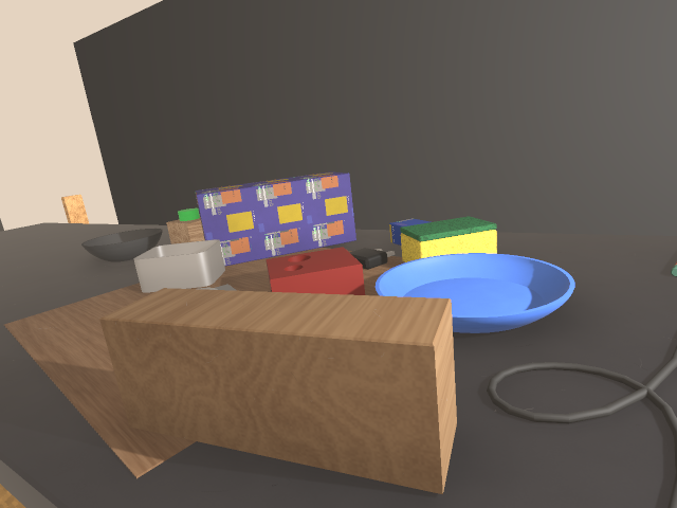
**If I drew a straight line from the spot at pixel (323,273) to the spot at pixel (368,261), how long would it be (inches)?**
3.9

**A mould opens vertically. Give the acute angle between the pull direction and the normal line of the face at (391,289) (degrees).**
44

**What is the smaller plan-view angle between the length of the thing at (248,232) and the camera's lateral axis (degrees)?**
20

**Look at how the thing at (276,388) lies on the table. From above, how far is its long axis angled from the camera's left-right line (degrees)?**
22

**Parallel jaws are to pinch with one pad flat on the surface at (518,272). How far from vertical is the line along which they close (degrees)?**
44

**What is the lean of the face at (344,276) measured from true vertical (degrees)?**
0

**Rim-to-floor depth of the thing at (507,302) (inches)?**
0.7

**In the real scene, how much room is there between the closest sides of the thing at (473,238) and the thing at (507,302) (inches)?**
0.4

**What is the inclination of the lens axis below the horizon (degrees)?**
15

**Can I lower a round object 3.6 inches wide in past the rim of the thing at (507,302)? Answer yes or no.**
yes

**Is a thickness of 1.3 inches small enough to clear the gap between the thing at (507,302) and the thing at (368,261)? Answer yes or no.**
yes

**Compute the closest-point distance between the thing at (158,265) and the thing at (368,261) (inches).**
6.1

